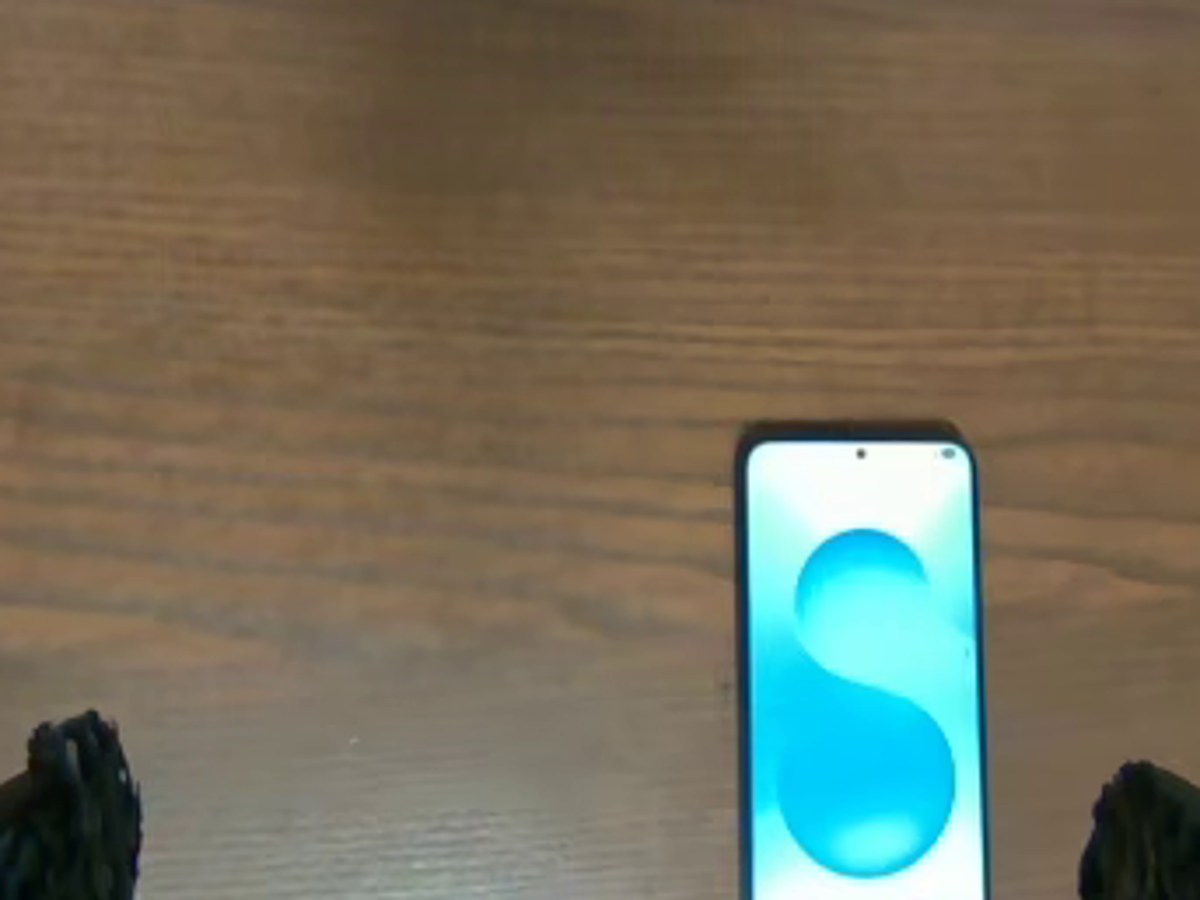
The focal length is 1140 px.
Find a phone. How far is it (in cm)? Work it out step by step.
Location: (855, 488)
Edges: (743, 701), (981, 697)
Size in pixels = √((981 − 743)² + (701 − 697)²) = 238 px
True size ≈ 7.4 cm
Distance = focal length × true size ÷ size in pixels = 1140 × 7.4 ÷ 238 = 35.4 cm
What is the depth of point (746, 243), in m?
0.353
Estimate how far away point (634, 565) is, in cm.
33.7
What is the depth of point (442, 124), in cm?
34.0
